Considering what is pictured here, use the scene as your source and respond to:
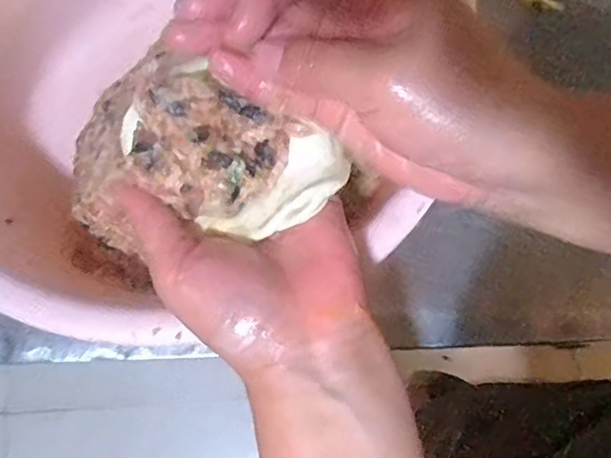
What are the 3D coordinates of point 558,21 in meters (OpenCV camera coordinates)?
(0.231, -0.190, 0.533)

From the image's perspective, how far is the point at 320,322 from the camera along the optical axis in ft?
0.75

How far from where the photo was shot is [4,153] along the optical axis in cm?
44.3

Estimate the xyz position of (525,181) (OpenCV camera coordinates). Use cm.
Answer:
(7.9, -1.7, 21.0)

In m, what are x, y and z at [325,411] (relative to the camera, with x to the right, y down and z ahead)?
(0.007, 0.068, 0.218)

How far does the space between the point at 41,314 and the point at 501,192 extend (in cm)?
24.3

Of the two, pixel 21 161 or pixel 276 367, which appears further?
pixel 21 161

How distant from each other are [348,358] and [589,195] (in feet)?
0.35

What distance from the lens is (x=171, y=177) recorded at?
246mm

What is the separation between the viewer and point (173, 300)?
23.6cm

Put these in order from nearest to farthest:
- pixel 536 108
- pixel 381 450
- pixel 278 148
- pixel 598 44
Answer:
pixel 536 108 < pixel 381 450 < pixel 278 148 < pixel 598 44

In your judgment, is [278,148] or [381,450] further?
[278,148]

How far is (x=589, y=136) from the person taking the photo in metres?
0.20

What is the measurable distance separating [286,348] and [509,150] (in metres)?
0.11

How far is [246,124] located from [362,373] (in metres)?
0.12

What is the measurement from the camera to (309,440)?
0.22 metres

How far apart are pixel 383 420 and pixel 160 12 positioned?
17.94 inches

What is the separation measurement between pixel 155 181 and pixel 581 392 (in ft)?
0.80

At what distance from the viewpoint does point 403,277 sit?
18.52 inches

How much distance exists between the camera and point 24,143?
1.541 ft

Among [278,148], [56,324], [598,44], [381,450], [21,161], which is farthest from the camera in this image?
[598,44]

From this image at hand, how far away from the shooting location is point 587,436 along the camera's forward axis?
11.34 inches

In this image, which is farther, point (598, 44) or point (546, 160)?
point (598, 44)
